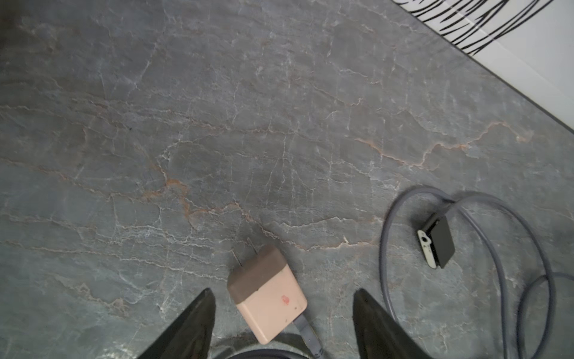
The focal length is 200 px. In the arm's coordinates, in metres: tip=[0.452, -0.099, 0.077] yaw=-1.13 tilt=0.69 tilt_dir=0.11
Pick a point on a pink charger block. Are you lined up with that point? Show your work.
Pink charger block: pixel (267, 295)
Spot straight below the gripper: (268, 272)
Error right in the picture ≈ 0.000 m
Error up in the picture ≈ -0.013 m
Picture right, in the arm's axes = (cos(yaw), sin(yaw)) = (cos(-1.13), sin(-1.13)) = (0.427, -0.904)
Picture up, in the arm's axes = (-sin(yaw), cos(yaw)) = (0.904, 0.427)
Move = error right × picture right + error up × picture up = 0.000 × (0.427, -0.904) + (-0.013) × (0.904, 0.427) = (-0.012, -0.006) m
New position = tip + move = (0.452, -0.099) + (-0.012, -0.006) = (0.440, -0.105) m
Length of the move = √((-0.012)² + (-0.006)²) = 0.013 m
Lined up (within 0.02 m)? 0.013 < 0.02, so yes
